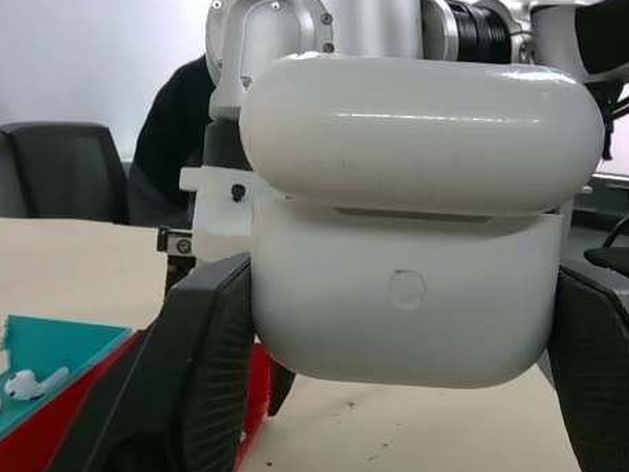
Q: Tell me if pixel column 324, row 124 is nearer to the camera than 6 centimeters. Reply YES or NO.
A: NO
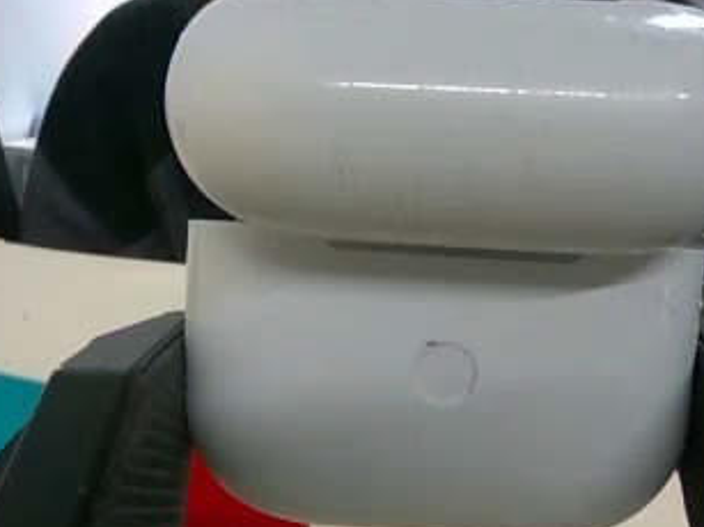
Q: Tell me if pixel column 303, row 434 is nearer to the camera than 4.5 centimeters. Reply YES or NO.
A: NO
